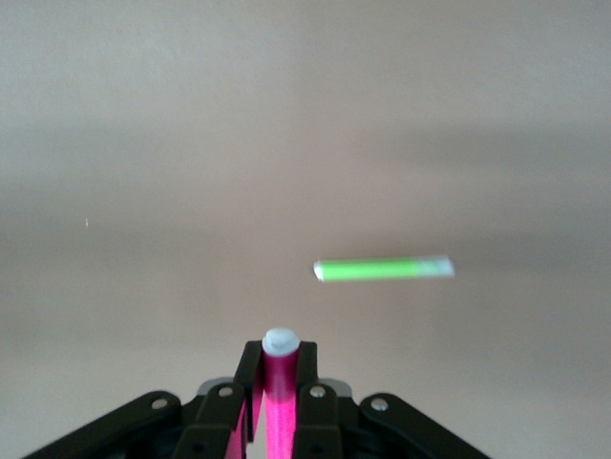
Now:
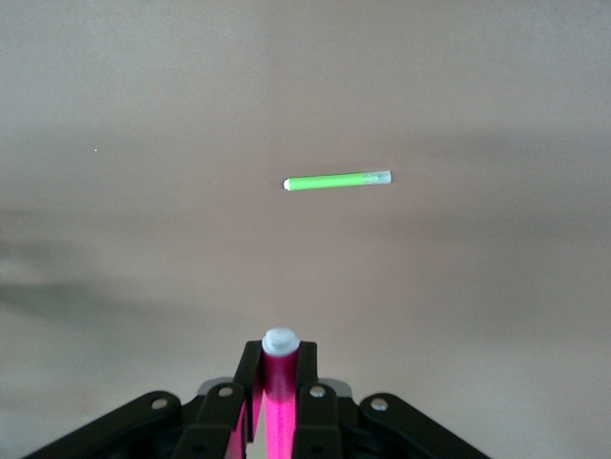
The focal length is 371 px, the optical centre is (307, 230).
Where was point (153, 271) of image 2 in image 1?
[154, 363]
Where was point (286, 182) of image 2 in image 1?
[318, 266]
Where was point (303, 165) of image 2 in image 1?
[340, 250]
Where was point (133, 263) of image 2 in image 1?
[130, 353]
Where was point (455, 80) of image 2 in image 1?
[542, 152]
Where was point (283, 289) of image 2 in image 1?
hidden
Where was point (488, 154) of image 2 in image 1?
[580, 242]
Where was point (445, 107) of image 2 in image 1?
[526, 184]
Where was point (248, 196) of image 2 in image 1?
[271, 284]
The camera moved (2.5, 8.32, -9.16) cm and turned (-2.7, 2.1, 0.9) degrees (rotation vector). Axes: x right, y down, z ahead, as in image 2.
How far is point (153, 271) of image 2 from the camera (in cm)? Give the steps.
Match in image 1: (154, 363)
Lens distortion: small
Without the rotation = (154, 363) rotated by (2.7, -2.1, -0.9) degrees = (142, 348)
Parallax in y = 348 - 271 = 77 px
Pixels from centre = 348 - 230 = 118 px
Depth = (focal length · move down - pixels from centre · move ahead) / parallax = (371 · 8.32 - 118 · (-9.16)) / 77 = (3086.72 - (-1080.88)) / 77 = 4167.6 / 77 = 54.1 cm
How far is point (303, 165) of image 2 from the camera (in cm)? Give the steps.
Match in image 1: (340, 250)
Lens distortion: small
Without the rotation = (340, 250) rotated by (2.7, -2.1, -0.9) degrees = (326, 232)
Parallax in y = 232 - 165 = 67 px
Pixels from centre = 232 - 230 = 2 px
Depth = (focal length · move down - pixels from centre · move ahead) / parallax = (371 · 8.32 - 2 · (-9.16)) / 67 = (3086.72 - (-18.32)) / 67 = 3105.04 / 67 = 46.3 cm
